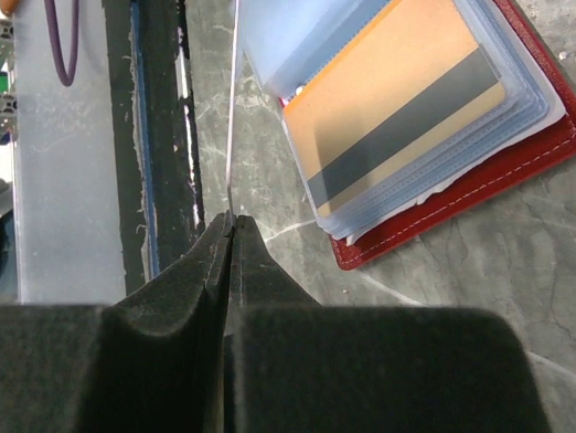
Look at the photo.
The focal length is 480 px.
<question>Hand placement for shoving the grey strip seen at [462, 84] away from the gripper: right or left side of it, from the camera's view?</question>
<answer>left</answer>
<question>After mirroring the image top-to-bottom, is the grey strip on the right or left side?</question>
<answer>right</answer>
